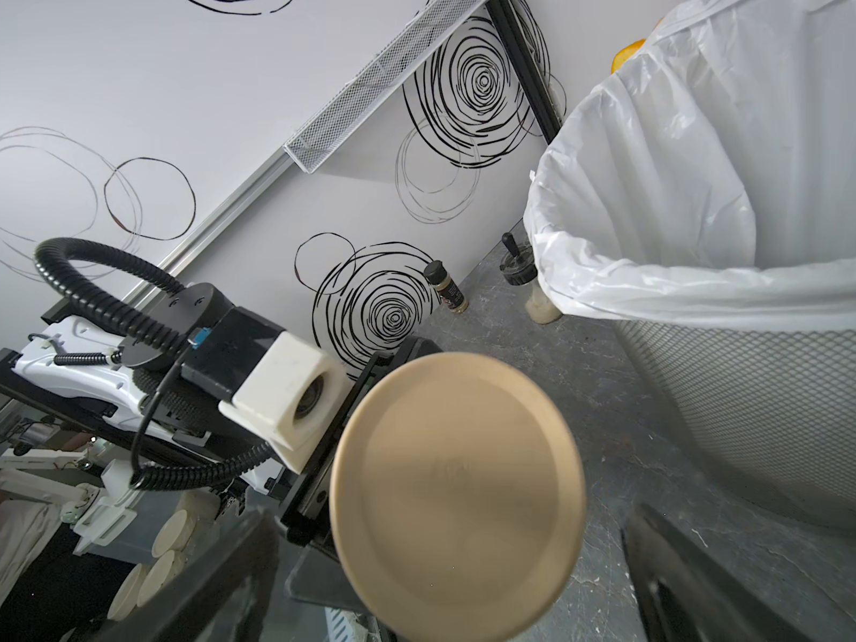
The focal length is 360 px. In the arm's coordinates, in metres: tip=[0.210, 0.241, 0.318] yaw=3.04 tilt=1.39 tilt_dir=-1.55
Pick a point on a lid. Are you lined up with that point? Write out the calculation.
Lid: pixel (459, 494)
Going straight down, the gripper lands at: (470, 536)
Error right in the image ~ -0.001 m
Error up in the image ~ 0.009 m
Image right, in the arm's axes = (cos(yaw), sin(yaw)) = (cos(3.04), sin(3.04)) = (-0.995, 0.101)
Image up, in the arm's axes = (-sin(yaw), cos(yaw)) = (-0.101, -0.995)
Move = error right * image right + error up * image up = -0.001 * (-0.995, 0.101) + 0.009 * (-0.101, -0.995) = (0.000, -0.009) m
Goal = tip + move = (0.210, 0.241) + (0.000, -0.009) = (0.210, 0.232) m
Length of the move = sqrt(0.000**2 + (-0.009)**2) = 0.009 m
Lined up (within 0.02 m)? 0.009 < 0.02, so yes
